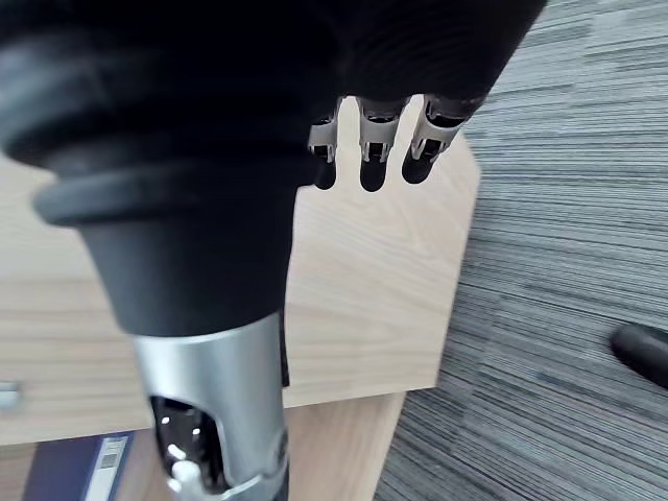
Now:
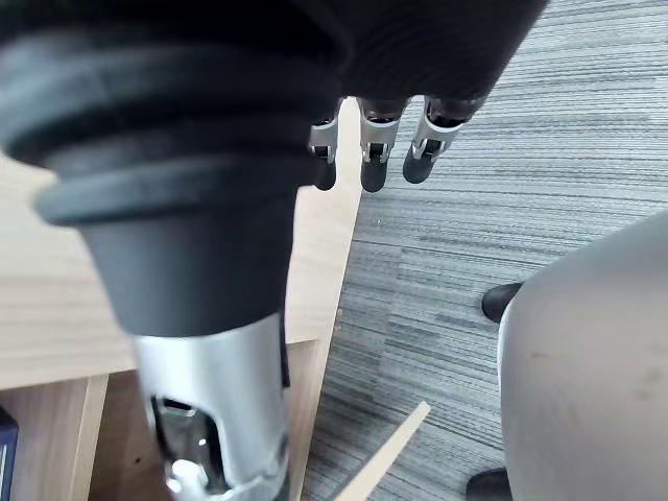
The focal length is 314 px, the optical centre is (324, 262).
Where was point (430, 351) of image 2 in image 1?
[526, 412]
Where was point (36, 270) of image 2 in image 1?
hidden
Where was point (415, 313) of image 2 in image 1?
[512, 367]
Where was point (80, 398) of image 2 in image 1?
hidden
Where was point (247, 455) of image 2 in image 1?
on the gripper
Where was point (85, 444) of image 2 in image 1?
hidden
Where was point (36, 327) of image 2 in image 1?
hidden
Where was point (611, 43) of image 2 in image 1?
out of view
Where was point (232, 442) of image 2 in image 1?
on the gripper
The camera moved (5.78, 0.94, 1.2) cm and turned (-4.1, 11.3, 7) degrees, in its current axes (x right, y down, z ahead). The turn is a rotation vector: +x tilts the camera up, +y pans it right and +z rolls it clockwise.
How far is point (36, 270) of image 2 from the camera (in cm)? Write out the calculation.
Match in image 1: hidden, so can't triangulate
Estimated depth ≈ 22.2 cm
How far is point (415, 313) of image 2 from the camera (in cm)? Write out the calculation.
Match in image 1: (512, 367)
Lens distortion: small
Without the rotation = (512, 367) rotated by (4.1, -11.3, -7) degrees = (442, 317)
Parallax in x = 442 - 415 = 27 px
Pixels from centre = 442 - 324 = 118 px
Depth = (focal length · move right - pixels from centre · move ahead) / parallax = (314 · 5.78 - 118 · 1.2) / 27 = (1814.92 - 141.6) / 27 = 1673.32 / 27 = 62.0 cm
